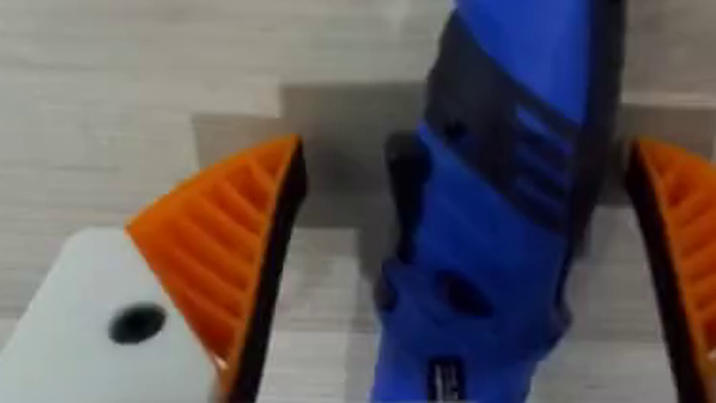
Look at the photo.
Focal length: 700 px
Estimate the camera's range to the spot at (x=46, y=126). In cm, please. Return JSON. -> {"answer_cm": 21.1}
Estimate the camera's range to the spot at (x=640, y=132). In cm, please. Return JSON. -> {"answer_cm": 18.7}
Estimate the camera's range to the spot at (x=534, y=46). In cm, please. Return JSON. -> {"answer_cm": 14.2}
Estimate the camera's range to the spot at (x=206, y=124). In cm, please. Return JSON. -> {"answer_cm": 20.4}
Estimate the camera's range to the spot at (x=373, y=185). In cm, please. Return JSON. -> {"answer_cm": 20.8}
Estimate the camera's range to the spot at (x=462, y=134). In cm, please. Return JSON. -> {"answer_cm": 15.9}
